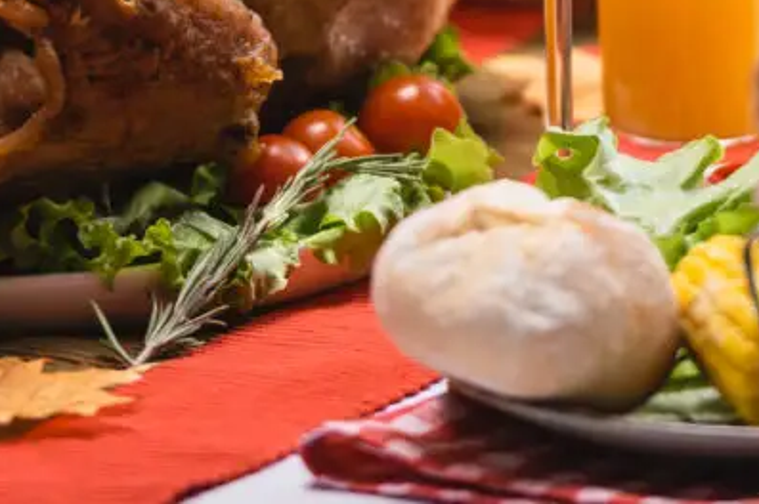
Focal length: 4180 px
The rosemary sprig located at 239,251 is how far from the camera?
Options: 7.0ft | 4.4ft
4.4ft
The bread roll located at 528,296 is how far from the camera?
Options: 1.7ft | 2.6ft | 3.9ft
3.9ft
If you measured the longest edge of the bread roll located at 528,296 and of the rosemary sprig located at 239,251, which would be greater?
Options: the rosemary sprig | the bread roll
the rosemary sprig
